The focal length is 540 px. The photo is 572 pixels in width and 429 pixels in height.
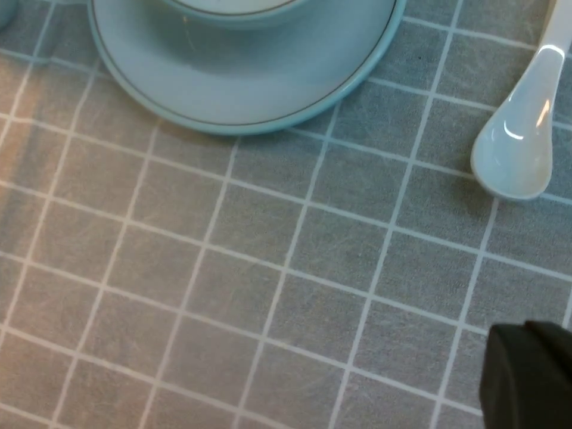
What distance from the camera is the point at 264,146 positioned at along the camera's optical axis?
1.018 feet

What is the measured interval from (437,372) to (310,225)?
0.336 ft

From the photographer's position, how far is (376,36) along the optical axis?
11.46 inches

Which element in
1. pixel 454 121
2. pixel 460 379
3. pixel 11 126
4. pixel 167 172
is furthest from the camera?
pixel 11 126

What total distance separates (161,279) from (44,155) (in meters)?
0.106

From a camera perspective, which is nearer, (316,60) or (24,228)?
(316,60)

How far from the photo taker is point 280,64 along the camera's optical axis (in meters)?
0.307

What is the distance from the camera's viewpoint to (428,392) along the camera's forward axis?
0.892 ft

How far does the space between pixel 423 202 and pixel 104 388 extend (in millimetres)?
203

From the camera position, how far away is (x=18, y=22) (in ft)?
1.167

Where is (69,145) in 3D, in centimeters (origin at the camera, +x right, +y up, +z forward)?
(-12.8, 4.1, 33.5)

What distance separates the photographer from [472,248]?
0.279 metres

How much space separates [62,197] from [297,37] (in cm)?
16.6

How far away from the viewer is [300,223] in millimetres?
299

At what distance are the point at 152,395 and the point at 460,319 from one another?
0.561 feet

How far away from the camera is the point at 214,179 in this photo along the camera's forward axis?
31.3 cm

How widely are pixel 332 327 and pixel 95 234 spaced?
14.7 cm

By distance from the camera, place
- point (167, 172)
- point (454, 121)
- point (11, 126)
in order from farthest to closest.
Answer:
point (11, 126), point (167, 172), point (454, 121)

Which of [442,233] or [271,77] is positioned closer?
[442,233]

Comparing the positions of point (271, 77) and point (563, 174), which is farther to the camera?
point (271, 77)

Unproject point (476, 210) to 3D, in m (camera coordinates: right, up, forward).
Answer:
(0.102, 0.002, 0.282)

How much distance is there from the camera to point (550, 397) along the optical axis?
75 millimetres

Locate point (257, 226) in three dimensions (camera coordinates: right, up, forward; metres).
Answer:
(-0.016, -0.007, 0.304)
